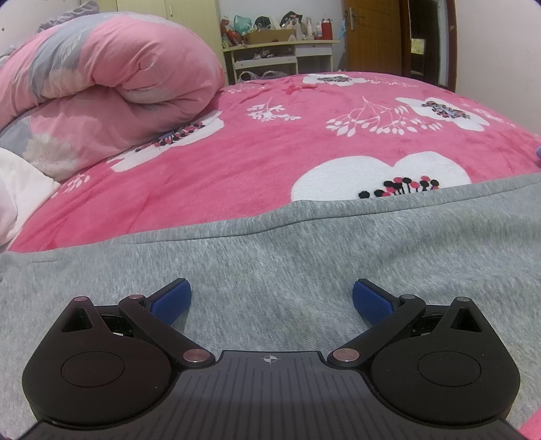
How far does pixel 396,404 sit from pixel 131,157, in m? Around 0.420 metres, point to point.
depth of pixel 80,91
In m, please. It's 0.310 metres away.
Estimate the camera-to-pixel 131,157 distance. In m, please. I'd estimate 0.347 metres.
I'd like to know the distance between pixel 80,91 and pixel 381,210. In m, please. Just about 0.498 metres.
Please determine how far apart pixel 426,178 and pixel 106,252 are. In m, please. I'd say 0.292 metres.
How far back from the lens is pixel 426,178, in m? I'd say 0.210 metres.
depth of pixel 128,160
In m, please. Roughly 0.339 metres.
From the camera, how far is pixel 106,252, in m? It's about 0.172 metres away.
